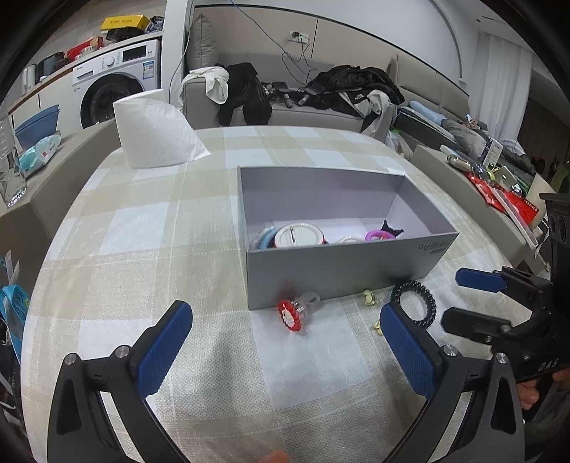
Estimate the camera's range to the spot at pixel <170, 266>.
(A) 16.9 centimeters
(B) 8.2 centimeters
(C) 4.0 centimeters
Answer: A
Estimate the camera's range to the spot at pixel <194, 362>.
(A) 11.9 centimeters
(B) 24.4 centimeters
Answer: A
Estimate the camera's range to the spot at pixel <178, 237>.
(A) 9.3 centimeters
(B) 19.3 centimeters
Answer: B
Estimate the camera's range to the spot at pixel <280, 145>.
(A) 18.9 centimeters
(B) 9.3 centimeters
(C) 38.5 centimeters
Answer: C
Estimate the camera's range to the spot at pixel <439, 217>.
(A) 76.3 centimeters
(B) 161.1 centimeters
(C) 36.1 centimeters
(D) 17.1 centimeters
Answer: D
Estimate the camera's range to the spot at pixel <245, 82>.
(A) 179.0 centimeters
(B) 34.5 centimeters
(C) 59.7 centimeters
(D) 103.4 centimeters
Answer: D
